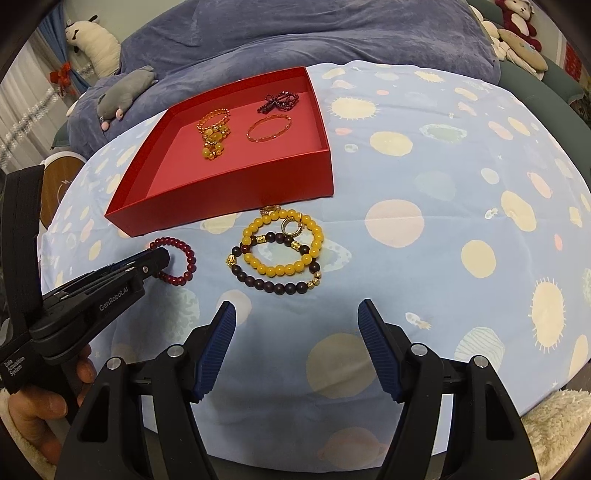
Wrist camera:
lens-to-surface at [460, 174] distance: 18.0 cm
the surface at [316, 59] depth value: 63.0 cm
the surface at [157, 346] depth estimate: 15.9 cm
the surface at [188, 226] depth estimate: 21.3 cm
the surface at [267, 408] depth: 12.5 cm
